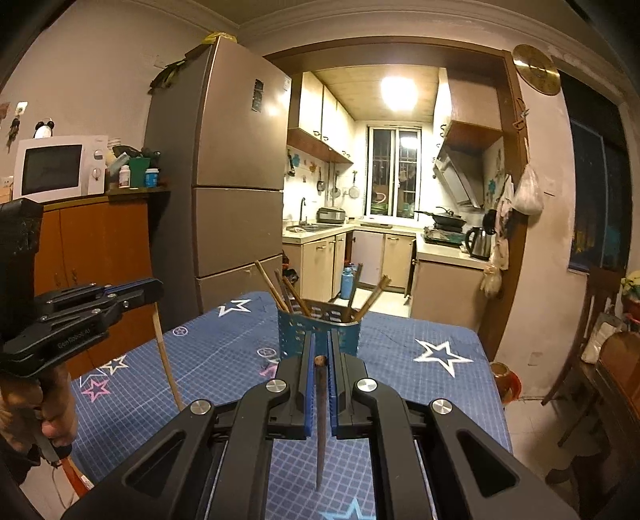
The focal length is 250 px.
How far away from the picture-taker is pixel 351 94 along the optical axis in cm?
217.0

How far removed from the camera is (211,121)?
73.8 centimetres

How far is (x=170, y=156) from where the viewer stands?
0.839 m

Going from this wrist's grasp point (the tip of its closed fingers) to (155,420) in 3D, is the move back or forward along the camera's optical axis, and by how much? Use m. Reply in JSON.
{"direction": "forward", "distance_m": 0.145}

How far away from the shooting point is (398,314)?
2.420 meters

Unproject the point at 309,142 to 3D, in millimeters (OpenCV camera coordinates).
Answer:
(-102, -1259, 2166)

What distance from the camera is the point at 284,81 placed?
1027 millimetres

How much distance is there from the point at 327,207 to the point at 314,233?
1481mm

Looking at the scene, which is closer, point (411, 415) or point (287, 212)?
point (411, 415)

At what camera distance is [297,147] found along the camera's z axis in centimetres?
239.1

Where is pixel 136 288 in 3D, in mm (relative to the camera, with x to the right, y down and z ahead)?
(-142, 12, 152)

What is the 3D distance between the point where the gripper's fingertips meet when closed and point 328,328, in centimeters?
24.8

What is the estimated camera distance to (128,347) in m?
0.774

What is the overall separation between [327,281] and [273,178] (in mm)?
1333

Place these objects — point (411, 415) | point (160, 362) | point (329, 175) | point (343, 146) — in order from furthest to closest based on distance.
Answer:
point (329, 175) > point (343, 146) > point (160, 362) > point (411, 415)

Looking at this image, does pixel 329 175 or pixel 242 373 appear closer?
pixel 242 373

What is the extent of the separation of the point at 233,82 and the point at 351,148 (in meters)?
2.504

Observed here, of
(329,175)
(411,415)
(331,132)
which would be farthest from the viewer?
(329,175)

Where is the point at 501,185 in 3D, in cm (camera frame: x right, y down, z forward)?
(120.3, -57.8, 123.4)

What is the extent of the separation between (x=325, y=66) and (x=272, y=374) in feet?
6.037

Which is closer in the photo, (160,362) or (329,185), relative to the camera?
(160,362)

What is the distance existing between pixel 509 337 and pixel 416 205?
2.513 metres

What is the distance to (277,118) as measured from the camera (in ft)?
3.484

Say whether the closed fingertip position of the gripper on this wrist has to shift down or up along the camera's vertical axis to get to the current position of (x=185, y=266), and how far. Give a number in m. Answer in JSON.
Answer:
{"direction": "up", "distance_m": 0.061}

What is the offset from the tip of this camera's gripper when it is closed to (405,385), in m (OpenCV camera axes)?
(0.161, 0.178, 0.282)

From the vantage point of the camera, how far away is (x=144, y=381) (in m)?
0.355

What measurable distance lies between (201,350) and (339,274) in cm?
225.1
